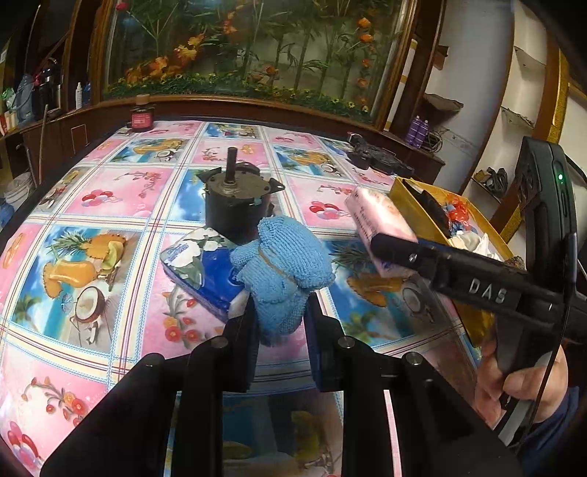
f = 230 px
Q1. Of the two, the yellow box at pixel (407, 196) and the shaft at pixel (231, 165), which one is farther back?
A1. yellow box

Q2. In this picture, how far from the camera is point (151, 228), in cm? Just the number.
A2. 19.3

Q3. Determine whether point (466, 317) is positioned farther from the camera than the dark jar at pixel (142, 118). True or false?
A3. False.

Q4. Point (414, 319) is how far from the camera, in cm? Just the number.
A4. 18.0

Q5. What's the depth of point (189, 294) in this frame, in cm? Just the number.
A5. 15.5

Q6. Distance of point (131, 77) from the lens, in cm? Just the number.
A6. 77.4

